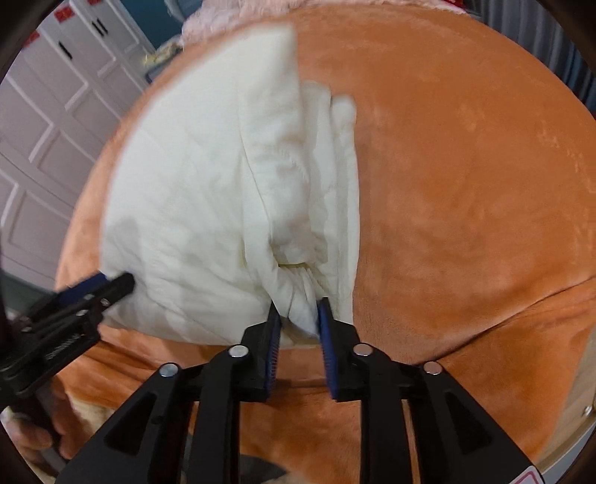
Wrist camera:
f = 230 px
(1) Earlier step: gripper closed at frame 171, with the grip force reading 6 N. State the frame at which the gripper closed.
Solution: Frame 171
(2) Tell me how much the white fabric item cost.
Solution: I can't tell the price of the white fabric item from the photo.
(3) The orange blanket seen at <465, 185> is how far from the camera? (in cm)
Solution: 18.3 cm.
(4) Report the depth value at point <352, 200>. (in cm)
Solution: 15.9 cm.
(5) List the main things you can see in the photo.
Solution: There is a folded white fabric item on an orange plush cover, black gripper jaws, part of a second black gripper, a person's hand, and pale paneled cabinet doors.
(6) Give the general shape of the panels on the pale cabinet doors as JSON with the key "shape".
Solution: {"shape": "rectangular"}
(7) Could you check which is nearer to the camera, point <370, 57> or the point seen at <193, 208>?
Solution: The point seen at <193, 208>.
